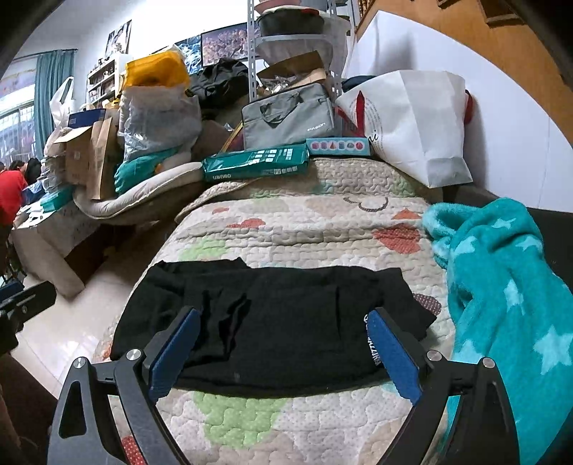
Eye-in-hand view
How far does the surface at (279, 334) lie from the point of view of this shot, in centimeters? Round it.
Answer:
It's 25 centimeters away.
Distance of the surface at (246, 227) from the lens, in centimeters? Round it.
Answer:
Around 46 centimeters.
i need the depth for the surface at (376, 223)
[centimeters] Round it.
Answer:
Close to 39 centimeters.
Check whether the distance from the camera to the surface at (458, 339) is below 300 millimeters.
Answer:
yes
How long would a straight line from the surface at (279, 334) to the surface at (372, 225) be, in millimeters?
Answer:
It comes to 267 millimeters.
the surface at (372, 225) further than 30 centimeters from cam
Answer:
yes
